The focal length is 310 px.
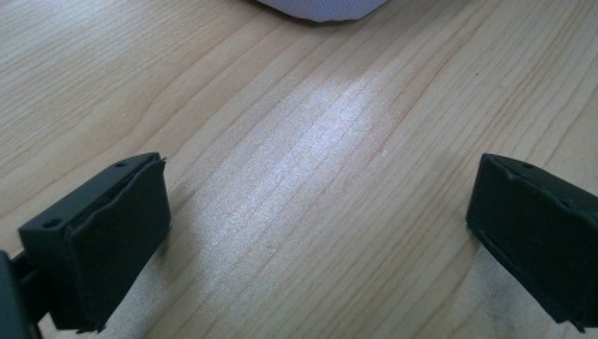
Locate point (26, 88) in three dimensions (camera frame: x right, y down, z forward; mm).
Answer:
(-102, -30, 113)

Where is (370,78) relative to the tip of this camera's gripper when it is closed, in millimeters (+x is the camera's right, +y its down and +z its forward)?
(17, -37, 6)

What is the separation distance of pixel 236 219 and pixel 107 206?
40 mm

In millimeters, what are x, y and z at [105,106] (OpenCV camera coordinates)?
(-71, -23, 111)

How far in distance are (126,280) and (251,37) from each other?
0.324 feet

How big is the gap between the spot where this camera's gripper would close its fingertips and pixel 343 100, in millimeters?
28

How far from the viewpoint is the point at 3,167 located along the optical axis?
0.330 ft

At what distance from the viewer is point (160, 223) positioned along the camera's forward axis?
0.081 meters

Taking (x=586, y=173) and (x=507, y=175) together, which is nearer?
(x=507, y=175)

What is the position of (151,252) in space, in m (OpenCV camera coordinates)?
(-0.037, 0.021, 0.077)

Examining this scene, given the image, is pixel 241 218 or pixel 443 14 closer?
pixel 241 218

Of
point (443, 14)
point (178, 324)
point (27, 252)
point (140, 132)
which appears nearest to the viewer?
point (27, 252)

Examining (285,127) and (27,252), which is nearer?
(27,252)

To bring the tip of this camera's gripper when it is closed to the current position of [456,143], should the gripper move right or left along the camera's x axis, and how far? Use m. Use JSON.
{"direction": "right", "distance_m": 0.045}

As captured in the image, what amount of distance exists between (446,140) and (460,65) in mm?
36

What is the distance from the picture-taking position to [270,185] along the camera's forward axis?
0.328 feet

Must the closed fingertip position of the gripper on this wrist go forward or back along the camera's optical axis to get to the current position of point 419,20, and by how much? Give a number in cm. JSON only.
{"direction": "forward", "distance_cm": 1.8}

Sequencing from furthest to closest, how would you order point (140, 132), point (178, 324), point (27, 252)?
1. point (140, 132)
2. point (178, 324)
3. point (27, 252)

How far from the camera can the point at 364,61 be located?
0.396 feet

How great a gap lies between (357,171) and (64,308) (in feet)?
0.269

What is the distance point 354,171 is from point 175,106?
6.8cm

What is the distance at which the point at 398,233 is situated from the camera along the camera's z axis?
9.5 cm

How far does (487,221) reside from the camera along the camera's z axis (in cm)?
7.8

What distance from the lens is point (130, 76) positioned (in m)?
0.116

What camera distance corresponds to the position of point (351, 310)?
86 mm

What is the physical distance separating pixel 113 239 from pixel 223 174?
1.68 inches

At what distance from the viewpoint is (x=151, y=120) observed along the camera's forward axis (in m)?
0.109
